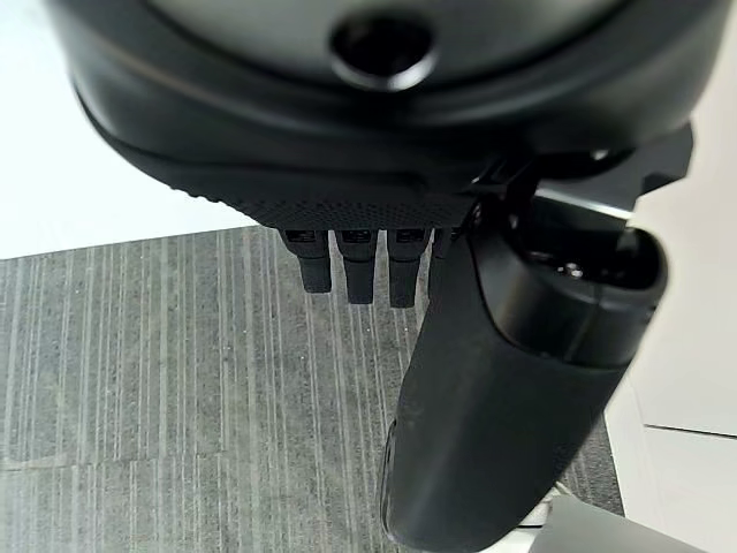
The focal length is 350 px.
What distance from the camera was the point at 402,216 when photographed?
0.254 feet

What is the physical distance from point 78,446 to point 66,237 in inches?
14.24

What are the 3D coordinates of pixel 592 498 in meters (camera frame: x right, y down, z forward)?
(0.298, 0.299, 0.497)

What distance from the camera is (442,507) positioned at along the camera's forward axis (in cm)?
7.5

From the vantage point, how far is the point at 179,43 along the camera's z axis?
0.040 m

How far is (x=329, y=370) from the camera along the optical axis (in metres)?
0.562

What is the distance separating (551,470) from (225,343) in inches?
23.96

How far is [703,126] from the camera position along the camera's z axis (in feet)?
0.977

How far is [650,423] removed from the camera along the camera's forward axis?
418mm

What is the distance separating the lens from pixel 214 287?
612 millimetres

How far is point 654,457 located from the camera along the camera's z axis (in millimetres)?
415

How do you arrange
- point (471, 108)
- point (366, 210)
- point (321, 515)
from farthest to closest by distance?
1. point (321, 515)
2. point (366, 210)
3. point (471, 108)

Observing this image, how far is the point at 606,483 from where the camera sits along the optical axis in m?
0.498

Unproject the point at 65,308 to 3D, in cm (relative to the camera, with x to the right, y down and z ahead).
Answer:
(-58.8, 3.3, 63.1)

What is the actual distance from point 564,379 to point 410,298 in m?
0.113

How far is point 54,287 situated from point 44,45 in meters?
0.532

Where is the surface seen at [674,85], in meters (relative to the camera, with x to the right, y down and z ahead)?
(0.036, -0.026, 0.043)

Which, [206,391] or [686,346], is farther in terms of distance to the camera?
[206,391]

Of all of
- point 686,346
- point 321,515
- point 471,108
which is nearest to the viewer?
point 471,108

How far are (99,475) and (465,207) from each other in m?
0.763

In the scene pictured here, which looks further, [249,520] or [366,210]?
[249,520]
